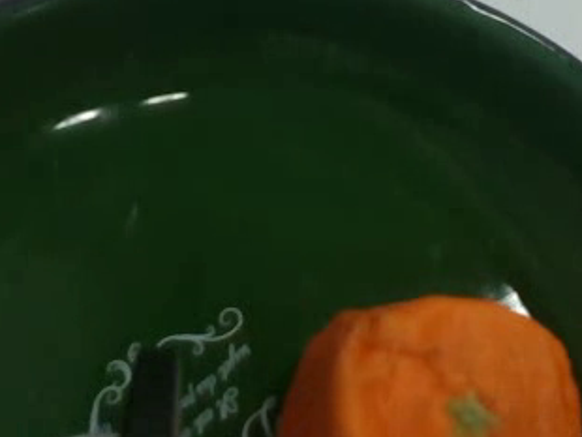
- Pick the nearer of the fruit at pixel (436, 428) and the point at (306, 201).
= fruit at pixel (436, 428)
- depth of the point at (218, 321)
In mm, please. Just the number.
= 253
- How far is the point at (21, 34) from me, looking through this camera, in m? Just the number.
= 0.239
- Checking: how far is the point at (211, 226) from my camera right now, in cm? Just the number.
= 26.0
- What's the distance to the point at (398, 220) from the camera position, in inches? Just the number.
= 10.4
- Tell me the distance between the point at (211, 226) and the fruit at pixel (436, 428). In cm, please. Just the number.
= 7.9
